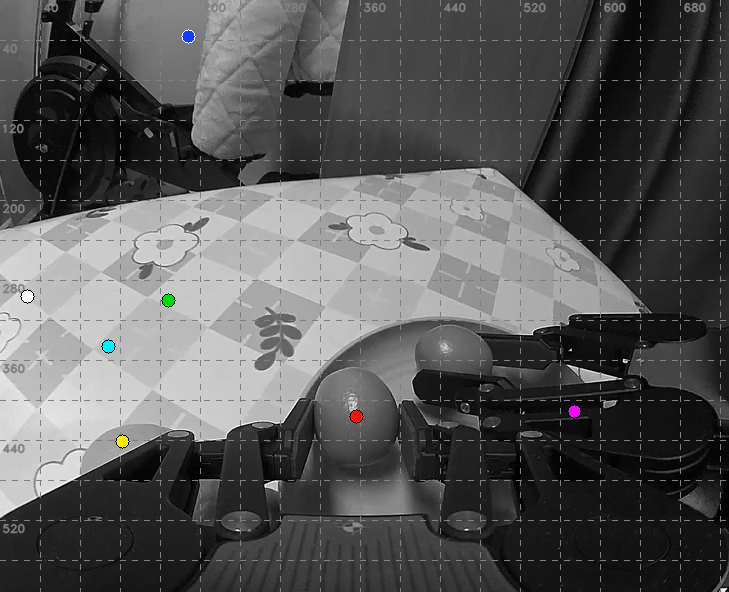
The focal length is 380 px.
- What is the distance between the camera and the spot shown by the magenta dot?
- 4.6 inches
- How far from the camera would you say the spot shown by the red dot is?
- 5.5 inches
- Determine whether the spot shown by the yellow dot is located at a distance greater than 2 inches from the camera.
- yes
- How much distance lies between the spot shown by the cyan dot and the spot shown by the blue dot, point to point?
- 44.2 inches
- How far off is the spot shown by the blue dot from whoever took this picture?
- 34.4 inches
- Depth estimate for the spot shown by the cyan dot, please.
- 7.9 inches
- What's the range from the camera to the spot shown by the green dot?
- 9.3 inches
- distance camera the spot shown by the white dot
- 8.2 inches
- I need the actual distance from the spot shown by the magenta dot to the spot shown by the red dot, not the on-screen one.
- 3.2 inches
